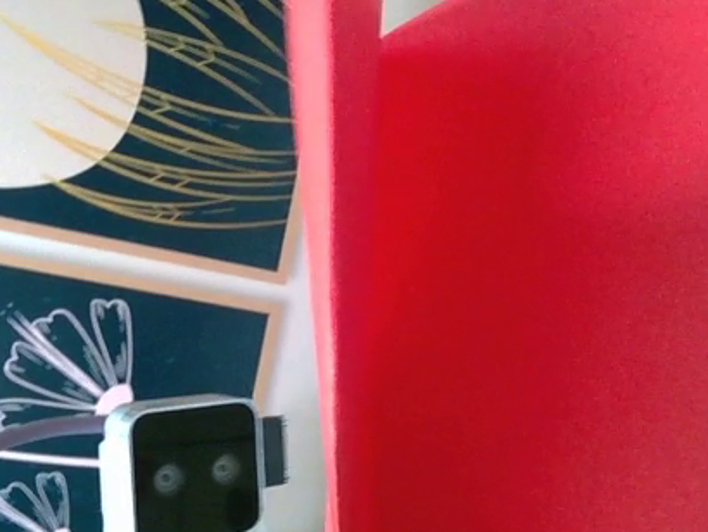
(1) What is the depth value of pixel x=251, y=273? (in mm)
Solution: Around 683 millimetres.
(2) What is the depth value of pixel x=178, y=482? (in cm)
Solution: Around 19 centimetres.
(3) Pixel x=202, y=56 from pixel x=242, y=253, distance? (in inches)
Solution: Around 8 inches.
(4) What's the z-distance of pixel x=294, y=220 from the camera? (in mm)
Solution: Around 696 millimetres.
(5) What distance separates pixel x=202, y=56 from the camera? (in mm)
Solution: Around 669 millimetres.
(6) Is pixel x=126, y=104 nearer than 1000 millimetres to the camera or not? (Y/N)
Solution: Y.
